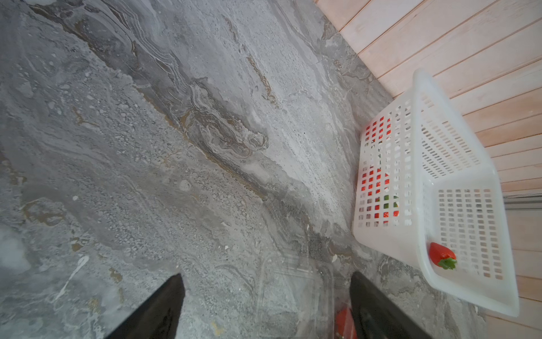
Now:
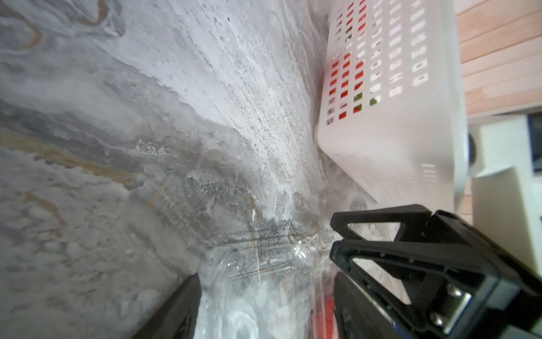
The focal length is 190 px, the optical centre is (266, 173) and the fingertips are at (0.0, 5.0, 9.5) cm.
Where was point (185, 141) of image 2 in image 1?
[282, 185]
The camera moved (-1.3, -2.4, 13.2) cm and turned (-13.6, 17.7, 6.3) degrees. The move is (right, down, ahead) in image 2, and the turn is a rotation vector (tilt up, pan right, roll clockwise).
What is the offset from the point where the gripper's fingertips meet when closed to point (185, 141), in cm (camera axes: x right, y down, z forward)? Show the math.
In image 1: (282, 185)
Lens distortion: small
Without the rotation = (282, 185) rotated by (13.6, -17.7, -6.3) degrees = (221, 140)
Shift in x = 221 - 185 = 36 px
Pixels from centre = 221 - 266 = -45 px
Depth = (focal length × move right - pixels from centre × move ahead) / shift = (190 × (-1.3) - (-45) × 13.2) / 36 = (-247 - (-594)) / 36 = 347 / 36 = 9.6 cm
Right of the camera = (x - centre x) × depth / focal length = (185 - 266) × 9.6 / 190 = -4.1 cm
Down from the camera = (y - centre y) × depth / focal length = (141 - 173) × 9.6 / 190 = -1.6 cm
From the fingertips = (right, down, depth) - fingertips = (-4.1, -1.6, 9.6) - (0.0, 5.0, 9.5) = (-4.1, -6.6, 0.1) cm
Between the fingers? no
